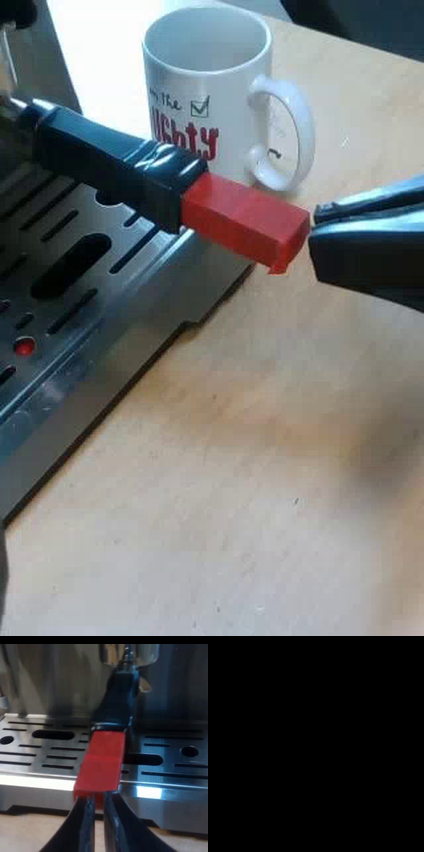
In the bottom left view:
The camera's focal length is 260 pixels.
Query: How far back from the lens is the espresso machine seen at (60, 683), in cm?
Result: It's roughly 33.6 cm from the lens.
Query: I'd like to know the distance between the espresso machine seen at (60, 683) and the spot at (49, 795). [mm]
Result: Just about 145 mm.
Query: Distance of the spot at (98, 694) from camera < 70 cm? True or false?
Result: true
